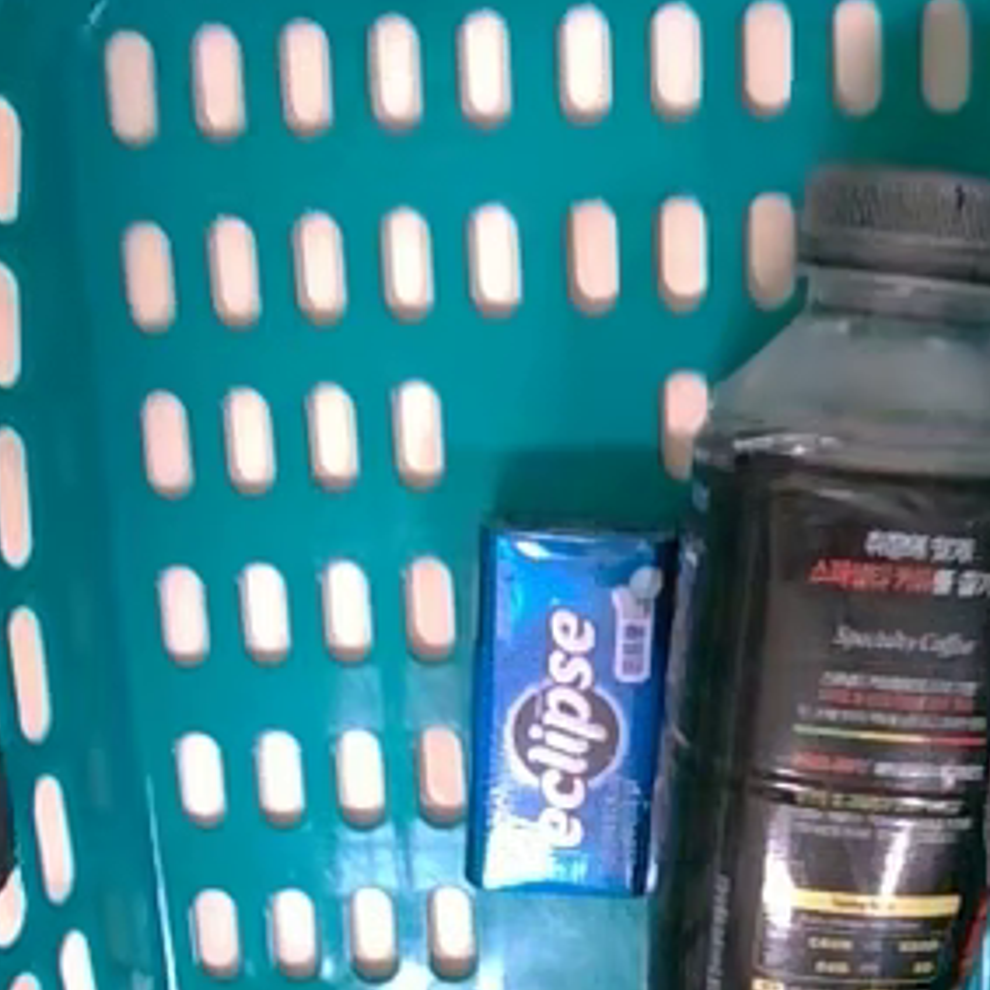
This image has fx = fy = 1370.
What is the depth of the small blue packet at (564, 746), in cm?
28.4
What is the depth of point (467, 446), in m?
0.287
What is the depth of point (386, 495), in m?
0.290
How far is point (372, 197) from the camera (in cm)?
27.8
